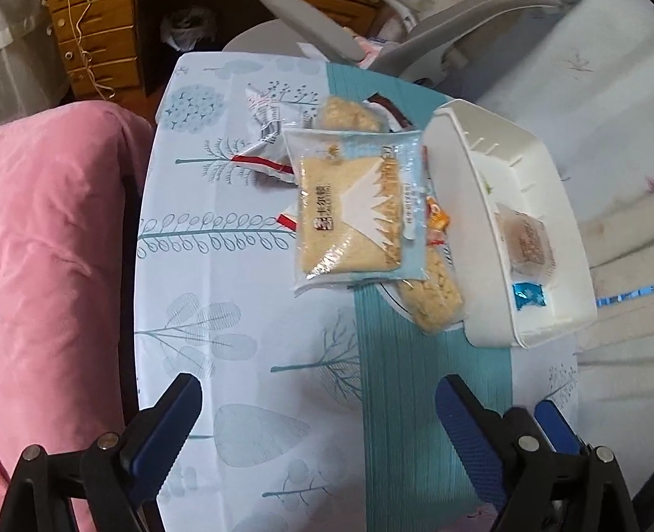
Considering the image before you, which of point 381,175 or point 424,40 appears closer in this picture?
point 381,175

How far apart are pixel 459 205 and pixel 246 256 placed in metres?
0.243

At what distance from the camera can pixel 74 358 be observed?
32.0 centimetres

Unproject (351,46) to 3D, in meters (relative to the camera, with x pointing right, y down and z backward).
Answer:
(0.044, -0.369, -0.419)

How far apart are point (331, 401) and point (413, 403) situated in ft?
0.302

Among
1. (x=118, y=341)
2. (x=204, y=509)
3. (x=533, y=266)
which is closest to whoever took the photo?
(x=204, y=509)

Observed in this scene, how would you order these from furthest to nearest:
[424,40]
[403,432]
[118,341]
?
[118,341] → [424,40] → [403,432]

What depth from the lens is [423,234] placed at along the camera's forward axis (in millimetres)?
287

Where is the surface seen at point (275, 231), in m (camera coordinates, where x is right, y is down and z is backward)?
(-0.050, -0.034, -0.297)

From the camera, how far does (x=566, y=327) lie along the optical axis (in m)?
0.328

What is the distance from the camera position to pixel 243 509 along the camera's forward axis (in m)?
0.206

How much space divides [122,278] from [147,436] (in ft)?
2.086

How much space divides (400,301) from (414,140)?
0.165 meters

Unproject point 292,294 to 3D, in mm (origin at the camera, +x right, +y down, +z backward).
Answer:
(-31, 26, -283)

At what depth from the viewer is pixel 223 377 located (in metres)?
0.241

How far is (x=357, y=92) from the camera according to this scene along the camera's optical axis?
40.2 centimetres

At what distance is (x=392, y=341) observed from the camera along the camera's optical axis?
30.1 centimetres

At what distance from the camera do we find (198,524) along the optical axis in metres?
0.187

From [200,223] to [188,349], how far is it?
4.66 inches

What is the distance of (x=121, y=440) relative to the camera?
6.2 centimetres

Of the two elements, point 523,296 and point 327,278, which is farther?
point 523,296

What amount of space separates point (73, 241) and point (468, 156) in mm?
553

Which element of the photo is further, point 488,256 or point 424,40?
point 424,40
